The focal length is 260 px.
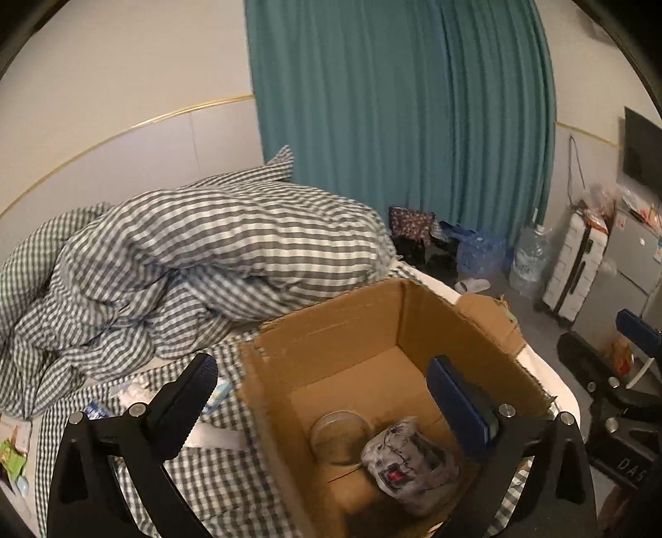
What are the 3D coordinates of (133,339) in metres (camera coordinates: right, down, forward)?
(-0.404, 0.120, 0.428)

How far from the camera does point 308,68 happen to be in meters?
1.05

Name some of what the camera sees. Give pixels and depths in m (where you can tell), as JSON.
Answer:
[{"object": "clear round lid", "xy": [339, 431]}, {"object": "crumpled grey packet", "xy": [410, 464], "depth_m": 0.220}, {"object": "checked bed sheet", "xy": [215, 488], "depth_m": 0.254}, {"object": "open brown cardboard box", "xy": [331, 327], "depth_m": 0.349}]

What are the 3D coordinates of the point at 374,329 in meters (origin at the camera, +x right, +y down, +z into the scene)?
(0.082, 0.072, 0.388)

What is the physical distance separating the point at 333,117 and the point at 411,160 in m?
0.76

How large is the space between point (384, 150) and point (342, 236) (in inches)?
61.27

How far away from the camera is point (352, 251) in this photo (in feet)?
1.17

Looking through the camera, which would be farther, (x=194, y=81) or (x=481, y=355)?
(x=194, y=81)

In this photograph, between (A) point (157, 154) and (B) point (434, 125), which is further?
(B) point (434, 125)

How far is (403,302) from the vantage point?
0.38 metres

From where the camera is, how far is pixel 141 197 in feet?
1.03

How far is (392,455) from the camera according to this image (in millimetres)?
235

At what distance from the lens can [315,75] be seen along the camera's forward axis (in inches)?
43.12

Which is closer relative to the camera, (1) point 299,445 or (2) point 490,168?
(1) point 299,445

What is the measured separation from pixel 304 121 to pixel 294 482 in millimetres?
1518

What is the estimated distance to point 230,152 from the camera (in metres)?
1.10

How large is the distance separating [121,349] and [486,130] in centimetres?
241.7

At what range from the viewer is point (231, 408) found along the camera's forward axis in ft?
1.23
